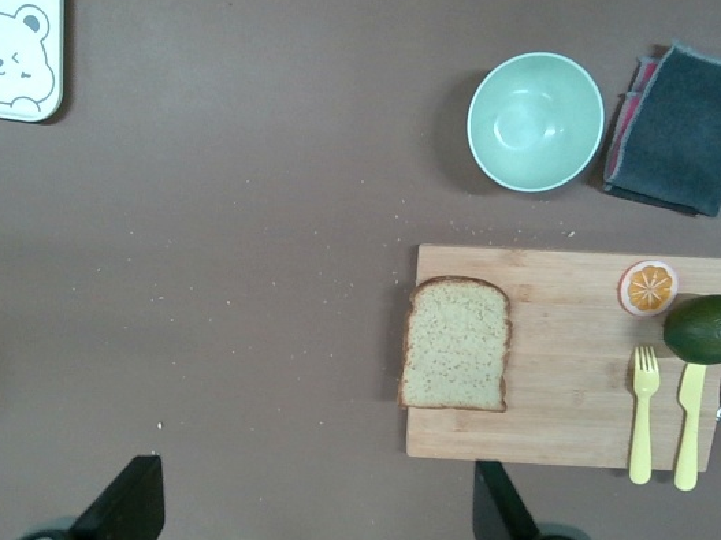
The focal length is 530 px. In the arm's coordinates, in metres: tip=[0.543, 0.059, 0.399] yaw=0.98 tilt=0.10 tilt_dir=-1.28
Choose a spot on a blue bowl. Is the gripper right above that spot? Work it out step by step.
Blue bowl: at (535, 119)
Going straight down, the gripper lands at: (367, 262)
Error right in the image ≈ 0.162 m
Error up in the image ≈ 0.140 m
Image right, in the arm's axes = (cos(yaw), sin(yaw)) = (cos(0.98), sin(0.98)) = (0.557, 0.830)
Image up, in the arm's axes = (-sin(yaw), cos(yaw)) = (-0.830, 0.557)
Move = error right * image right + error up * image up = 0.162 * (0.557, 0.830) + 0.140 * (-0.830, 0.557) = (-0.026, 0.212) m
New position = tip + move = (0.543, 0.059) + (-0.026, 0.212) = (0.517, 0.271) m
Distance to move = sqrt((-0.026)^2 + 0.212^2) = 0.214 m
Lined up (within 0.02 m)? 0.214 >= 0.02, so no
